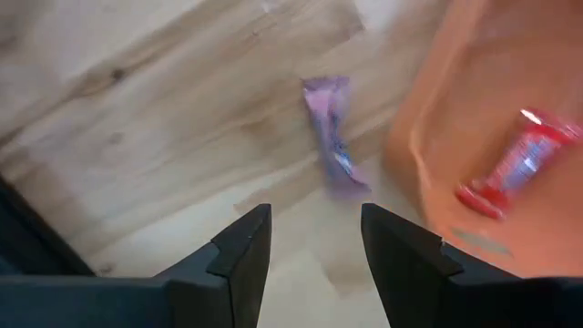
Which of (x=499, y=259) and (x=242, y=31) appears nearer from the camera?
(x=242, y=31)

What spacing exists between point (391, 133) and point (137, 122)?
0.128m

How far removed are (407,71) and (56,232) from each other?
200 mm

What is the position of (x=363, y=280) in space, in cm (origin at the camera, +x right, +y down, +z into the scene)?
(4.5, 7.3, 18.9)

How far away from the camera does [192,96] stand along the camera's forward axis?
14.1 centimetres

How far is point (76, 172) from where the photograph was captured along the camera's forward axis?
0.146 meters

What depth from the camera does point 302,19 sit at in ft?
0.445

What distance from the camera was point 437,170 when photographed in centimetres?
15.9

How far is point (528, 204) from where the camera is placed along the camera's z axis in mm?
162

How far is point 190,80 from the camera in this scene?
138 mm

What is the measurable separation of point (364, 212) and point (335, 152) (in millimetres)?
61

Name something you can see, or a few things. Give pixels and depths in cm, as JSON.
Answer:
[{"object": "red candy", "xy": [510, 166], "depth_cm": 15.1}, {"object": "orange tray", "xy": [474, 109], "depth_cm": 15.2}, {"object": "purple wrapped candy", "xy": [330, 137], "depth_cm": 15.6}]

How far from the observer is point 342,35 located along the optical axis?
14.0cm

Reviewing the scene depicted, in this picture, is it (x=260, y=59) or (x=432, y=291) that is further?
(x=260, y=59)

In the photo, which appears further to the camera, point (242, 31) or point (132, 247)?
point (132, 247)

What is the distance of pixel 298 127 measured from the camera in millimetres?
152

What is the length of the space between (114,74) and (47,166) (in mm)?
58

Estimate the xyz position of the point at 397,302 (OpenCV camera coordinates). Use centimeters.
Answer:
(2.8, 3.6, 7.9)
